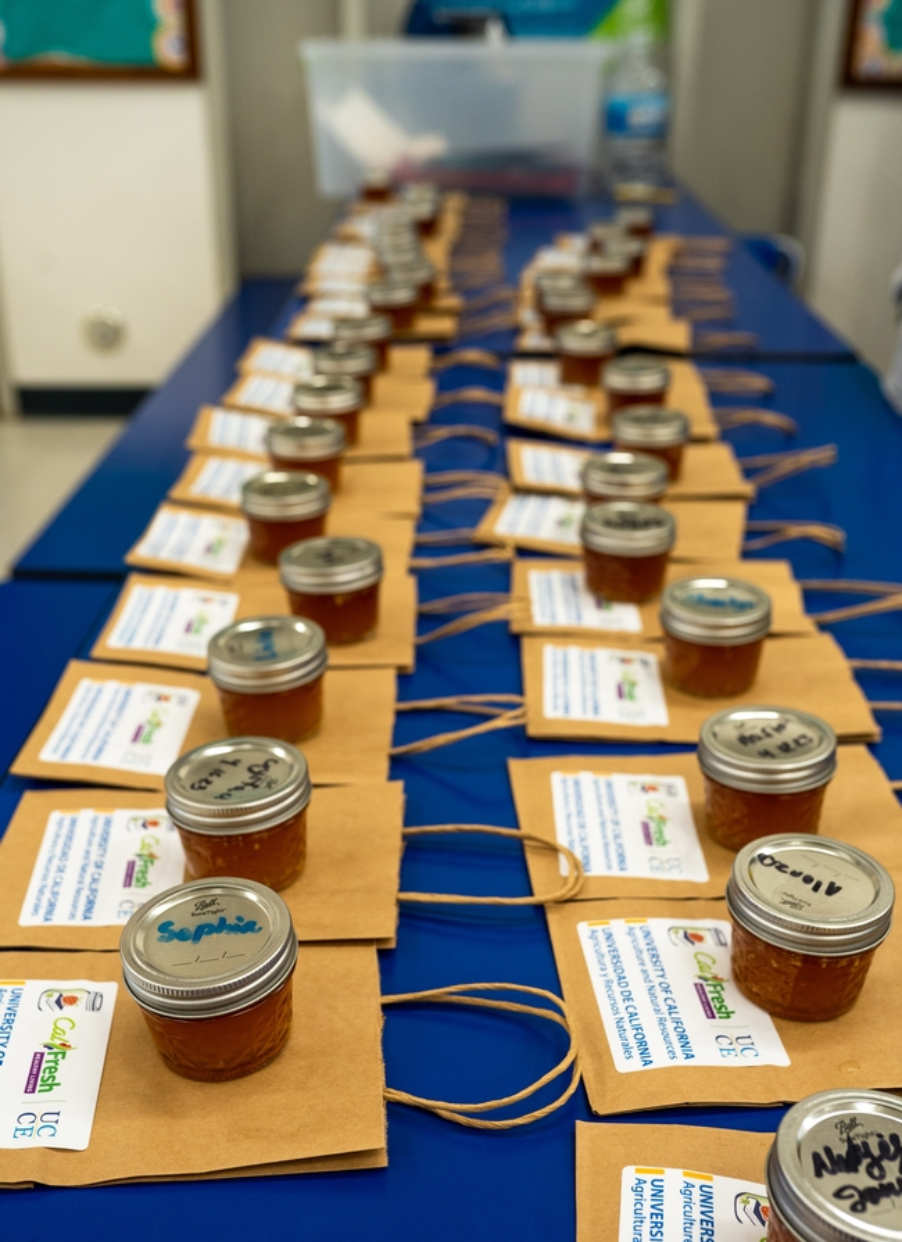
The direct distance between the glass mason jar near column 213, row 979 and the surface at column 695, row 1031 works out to 21 cm.
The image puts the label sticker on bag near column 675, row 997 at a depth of 82 cm.
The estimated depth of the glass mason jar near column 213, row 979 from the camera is 76 cm.
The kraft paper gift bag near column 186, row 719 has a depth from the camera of 103 cm.
